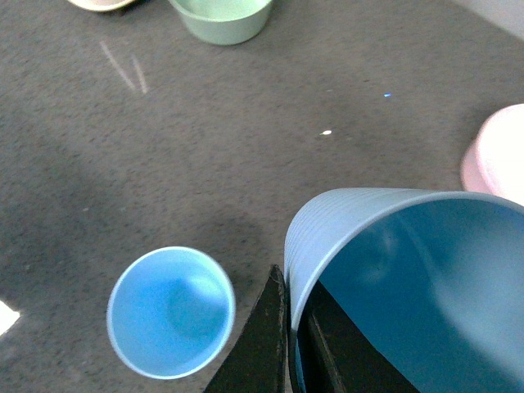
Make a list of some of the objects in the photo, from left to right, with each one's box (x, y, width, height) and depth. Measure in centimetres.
1. light blue cup: [107, 246, 129, 133], 26.4 cm
2. pink cup: [461, 104, 63, 102], 32.3 cm

